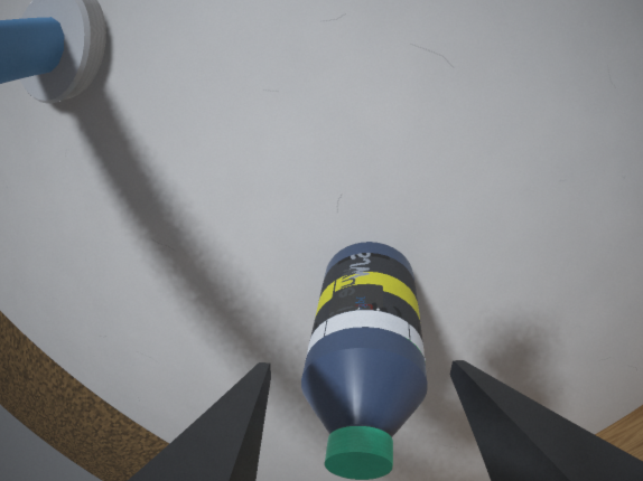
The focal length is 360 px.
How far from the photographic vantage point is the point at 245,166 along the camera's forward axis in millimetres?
226

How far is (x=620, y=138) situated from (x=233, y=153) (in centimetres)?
26.3

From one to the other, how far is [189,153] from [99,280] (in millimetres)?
174

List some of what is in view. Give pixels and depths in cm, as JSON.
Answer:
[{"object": "bottle", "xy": [365, 358], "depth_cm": 15.2}]

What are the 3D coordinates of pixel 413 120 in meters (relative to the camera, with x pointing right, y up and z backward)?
(0.054, 0.071, -0.198)

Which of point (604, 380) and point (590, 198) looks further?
point (604, 380)

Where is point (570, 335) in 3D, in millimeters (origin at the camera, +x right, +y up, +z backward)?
(223, -82, -257)

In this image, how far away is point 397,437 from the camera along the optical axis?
355 mm

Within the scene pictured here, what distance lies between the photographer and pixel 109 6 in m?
0.178

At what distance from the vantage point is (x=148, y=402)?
0.394 meters

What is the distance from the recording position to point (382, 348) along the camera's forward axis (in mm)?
154

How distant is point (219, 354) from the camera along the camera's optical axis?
320 mm

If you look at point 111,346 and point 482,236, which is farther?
point 111,346

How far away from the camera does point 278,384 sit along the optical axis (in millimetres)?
329

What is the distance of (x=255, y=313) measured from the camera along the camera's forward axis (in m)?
0.287

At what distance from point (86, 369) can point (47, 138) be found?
1.035ft

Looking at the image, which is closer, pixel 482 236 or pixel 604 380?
pixel 482 236

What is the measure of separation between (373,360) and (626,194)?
0.222 meters
